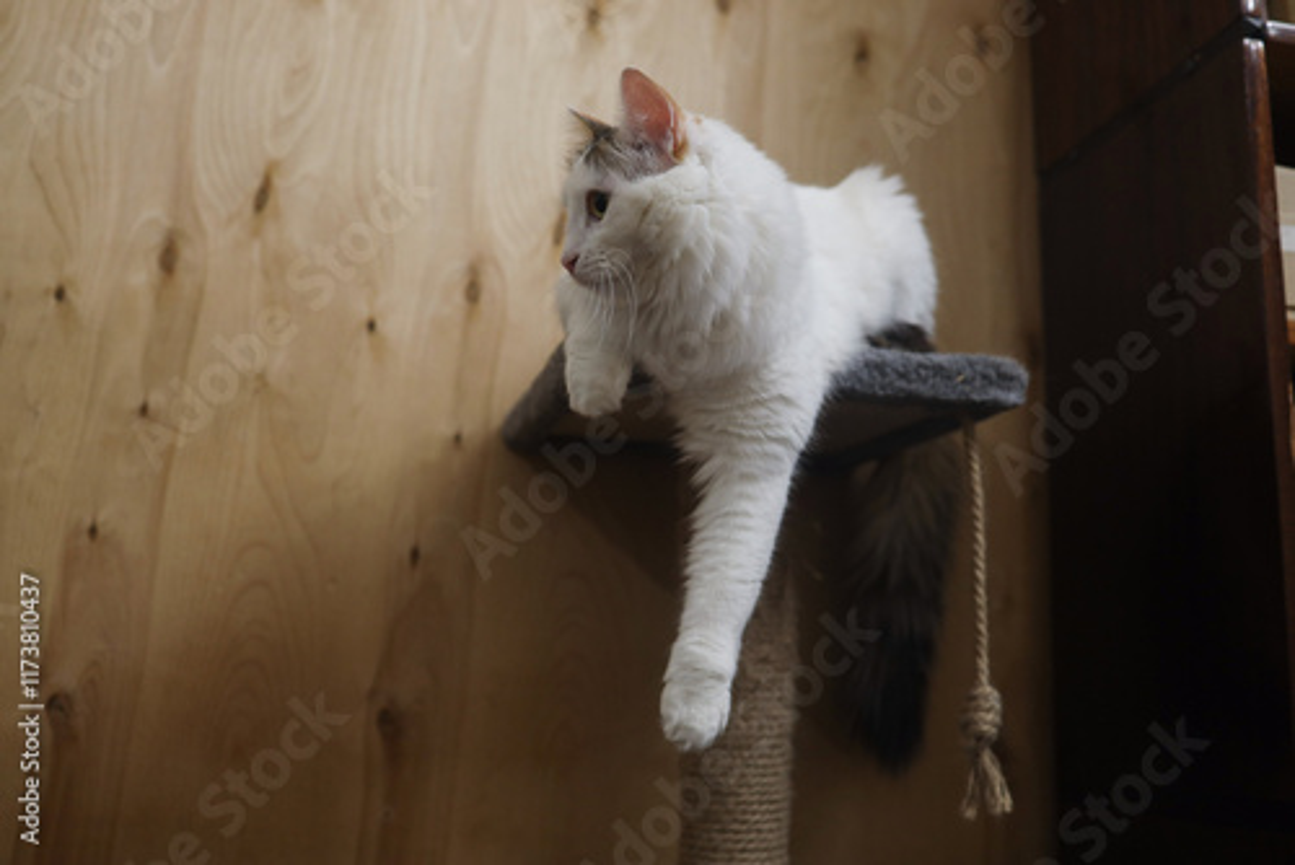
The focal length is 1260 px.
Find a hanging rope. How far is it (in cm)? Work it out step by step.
Location: (985, 692)
Edges: (969, 423), (990, 811)
Size in the image = √((990 - 969)² + (811 - 423)²) = 389 px
Actual size ≈ 26.8 cm
Distance from the camera = focal length · actual size / size in the image = 1260 · 26.8 / 389 = 86.8 cm
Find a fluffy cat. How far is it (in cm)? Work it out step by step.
Location: (754, 381)
Edges: (646, 76), (889, 765)
Size in the image = √((889 - 646)² + (765 - 76)²) = 731 px
Actual size ≈ 48.4 cm
Distance from the camera = focal length · actual size / size in the image = 1260 · 48.4 / 731 = 83.4 cm
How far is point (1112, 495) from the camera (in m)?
1.074
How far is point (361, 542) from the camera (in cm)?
104.7
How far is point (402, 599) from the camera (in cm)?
104.5
